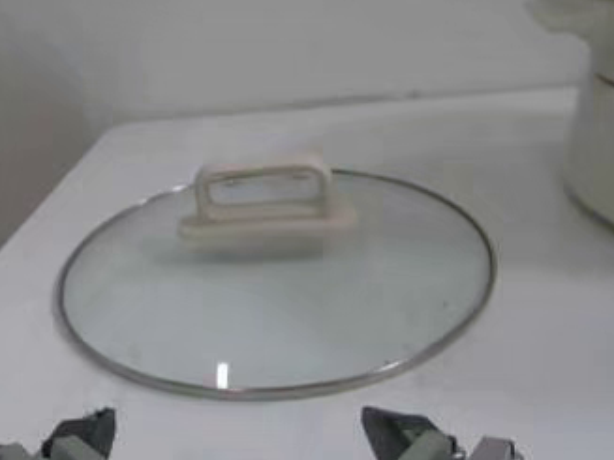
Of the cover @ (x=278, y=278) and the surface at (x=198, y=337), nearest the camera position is the surface at (x=198, y=337).
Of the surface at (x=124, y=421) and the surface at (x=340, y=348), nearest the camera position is the surface at (x=124, y=421).
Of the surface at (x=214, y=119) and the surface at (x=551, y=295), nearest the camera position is the surface at (x=551, y=295).
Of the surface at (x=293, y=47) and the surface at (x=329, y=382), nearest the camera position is the surface at (x=329, y=382).
